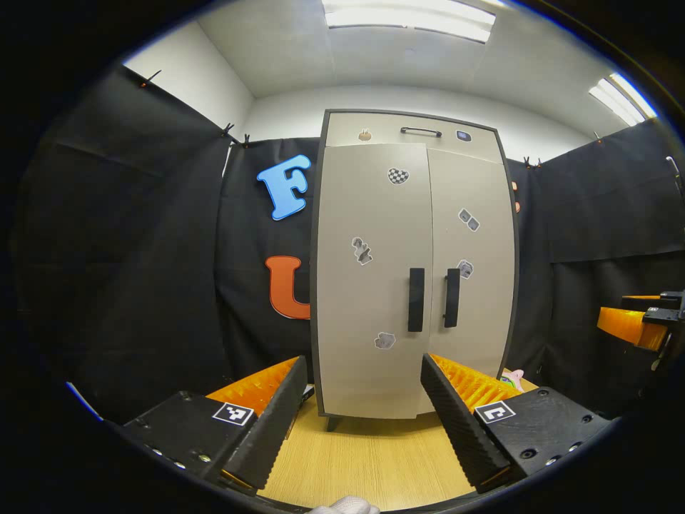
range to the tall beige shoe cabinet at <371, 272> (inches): 18.3
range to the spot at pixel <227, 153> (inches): 42.4
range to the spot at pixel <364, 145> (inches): 19.0
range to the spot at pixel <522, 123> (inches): 44.0
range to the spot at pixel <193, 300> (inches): 33.3
